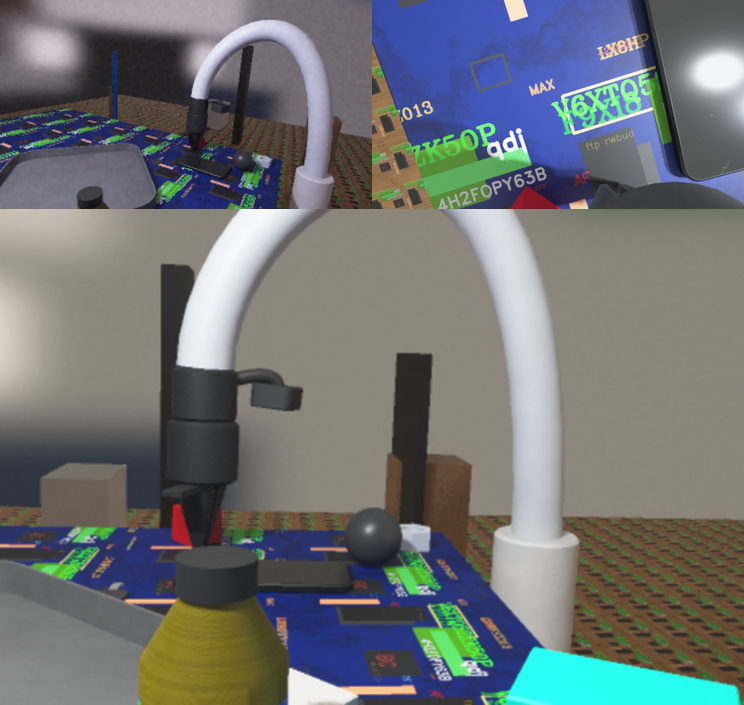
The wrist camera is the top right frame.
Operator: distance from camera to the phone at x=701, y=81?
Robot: 13.7cm
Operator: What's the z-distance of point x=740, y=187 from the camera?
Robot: 15.1cm
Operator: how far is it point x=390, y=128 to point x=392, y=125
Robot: 1.9cm
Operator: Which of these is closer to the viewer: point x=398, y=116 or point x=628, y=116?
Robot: point x=628, y=116
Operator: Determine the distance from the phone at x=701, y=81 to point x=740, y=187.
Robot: 7.3cm
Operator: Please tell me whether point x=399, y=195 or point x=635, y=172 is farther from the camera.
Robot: point x=399, y=195
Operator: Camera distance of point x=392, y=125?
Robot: 106.8cm
